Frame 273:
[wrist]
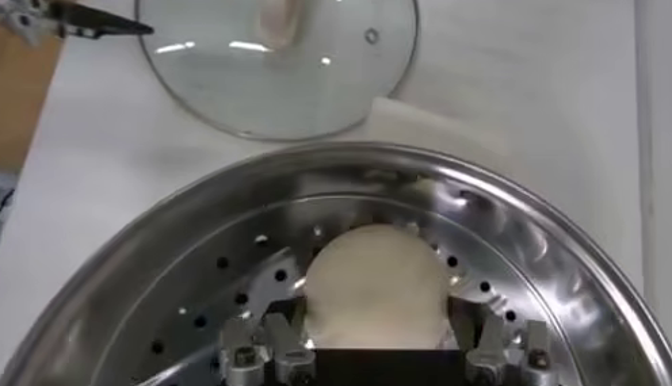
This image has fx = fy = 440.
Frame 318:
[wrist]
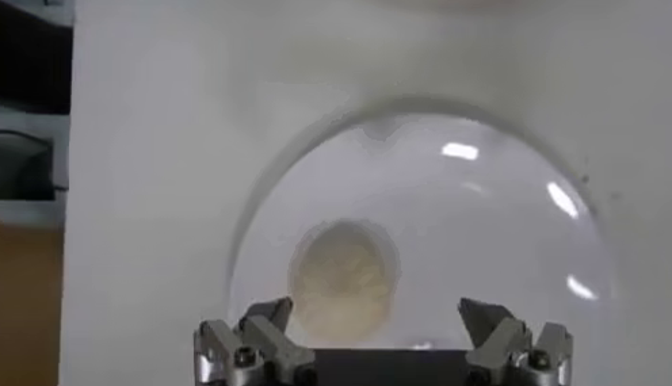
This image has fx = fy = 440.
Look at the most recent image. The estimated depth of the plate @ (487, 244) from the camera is 361 millimetres.
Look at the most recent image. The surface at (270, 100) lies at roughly 373 millimetres from the camera.
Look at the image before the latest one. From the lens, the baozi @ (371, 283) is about 234 millimetres away.
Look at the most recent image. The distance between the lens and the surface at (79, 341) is 356 millimetres.
